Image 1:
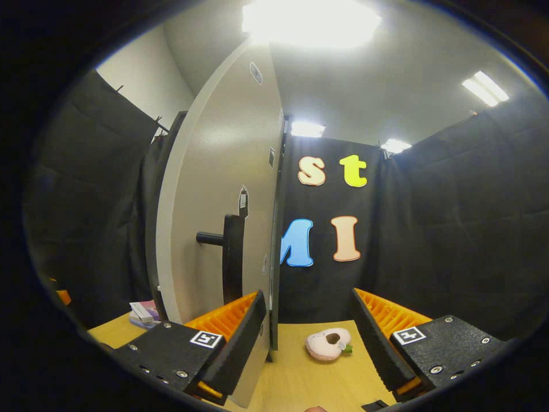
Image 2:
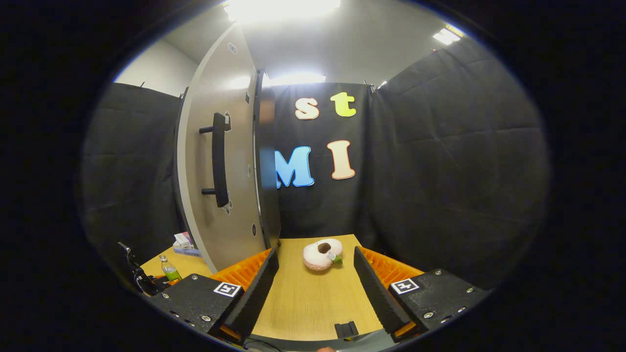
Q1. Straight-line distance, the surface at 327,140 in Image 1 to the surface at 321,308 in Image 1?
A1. Around 354 millimetres.

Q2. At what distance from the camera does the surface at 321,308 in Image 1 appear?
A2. Estimated at 264 millimetres.

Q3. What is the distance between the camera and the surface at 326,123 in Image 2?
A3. Roughly 303 millimetres from the viewpoint.

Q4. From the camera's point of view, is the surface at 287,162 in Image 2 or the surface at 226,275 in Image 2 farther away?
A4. The surface at 287,162 in Image 2, I'd say.

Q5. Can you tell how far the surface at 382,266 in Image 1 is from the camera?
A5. Depth: 253 millimetres.

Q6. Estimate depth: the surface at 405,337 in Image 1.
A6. About 40 millimetres.

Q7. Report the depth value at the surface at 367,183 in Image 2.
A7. It's about 310 millimetres away.

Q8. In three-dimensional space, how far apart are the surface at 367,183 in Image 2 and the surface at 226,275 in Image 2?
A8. 299 millimetres or so.

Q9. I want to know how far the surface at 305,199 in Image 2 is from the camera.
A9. The depth is 318 millimetres.

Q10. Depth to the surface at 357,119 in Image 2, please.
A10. Roughly 302 millimetres from the viewpoint.

